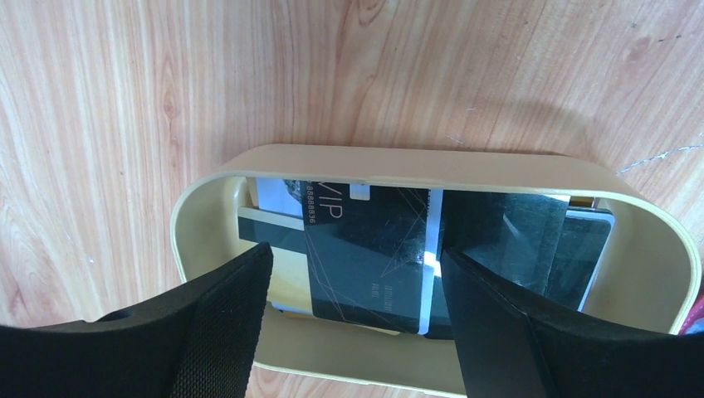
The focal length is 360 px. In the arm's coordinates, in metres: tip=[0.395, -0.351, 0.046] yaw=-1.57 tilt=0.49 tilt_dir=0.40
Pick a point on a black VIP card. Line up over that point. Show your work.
Black VIP card: pixel (365, 232)
Spot straight below the gripper: (360, 238)
Error right in the image ~ 0.002 m
Error up in the image ~ 0.004 m
Image right, in the arm's axes = (cos(yaw), sin(yaw)) = (cos(-1.57), sin(-1.57)) = (0.001, -1.000)
Image up, in the arm's axes = (-sin(yaw), cos(yaw)) = (1.000, 0.001)
Move = error right * image right + error up * image up = 0.002 * (0.001, -1.000) + 0.004 * (1.000, 0.001) = (0.004, -0.002) m
Goal = tip + move = (0.395, -0.351) + (0.004, -0.002) = (0.399, -0.353) m
Distance to move = sqrt(0.004**2 + (-0.002)**2) = 0.004 m
Already lined up (within 0.02 m)? 0.004 < 0.02, so yes
